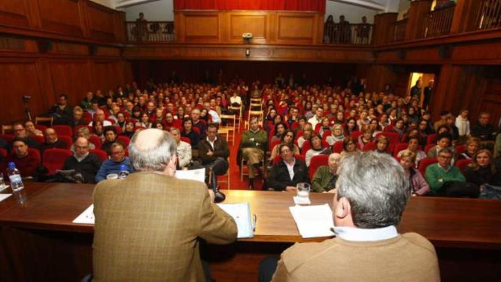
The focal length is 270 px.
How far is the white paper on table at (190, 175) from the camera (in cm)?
223.4
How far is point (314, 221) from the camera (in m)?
1.82
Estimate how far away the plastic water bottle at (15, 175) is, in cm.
217.2
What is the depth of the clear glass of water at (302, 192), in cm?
208.8
